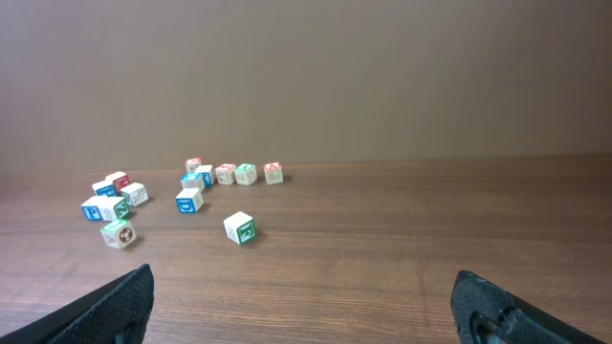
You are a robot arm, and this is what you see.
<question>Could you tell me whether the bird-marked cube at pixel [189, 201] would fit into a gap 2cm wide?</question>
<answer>no</answer>
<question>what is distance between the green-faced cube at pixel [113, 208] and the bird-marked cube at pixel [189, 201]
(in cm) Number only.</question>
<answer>12.5</answer>
